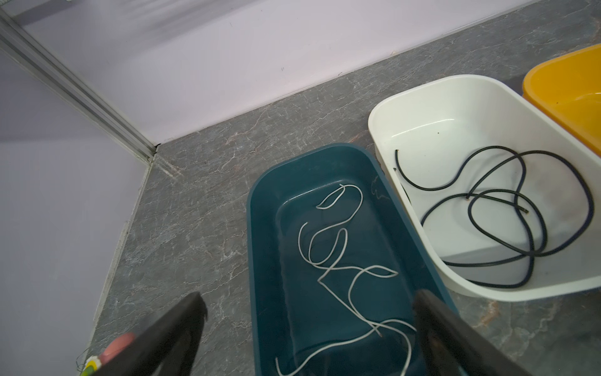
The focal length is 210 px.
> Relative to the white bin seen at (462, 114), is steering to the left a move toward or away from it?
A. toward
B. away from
B
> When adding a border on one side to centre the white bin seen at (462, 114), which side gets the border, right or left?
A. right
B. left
A
